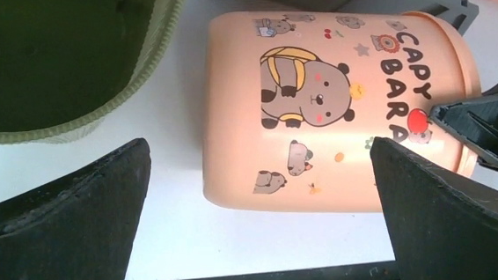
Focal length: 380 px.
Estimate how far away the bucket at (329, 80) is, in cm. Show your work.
Actual size ≈ 19.4 cm
Edges: (207, 112), (428, 112)
Size in pixels = 428 − 207 = 221 px
Distance from the camera = focal length × actual size / size in pixels = 380 × 19.4 / 221 = 33.4 cm
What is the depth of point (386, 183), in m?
0.131
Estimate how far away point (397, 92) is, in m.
0.333
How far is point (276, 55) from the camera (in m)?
0.332
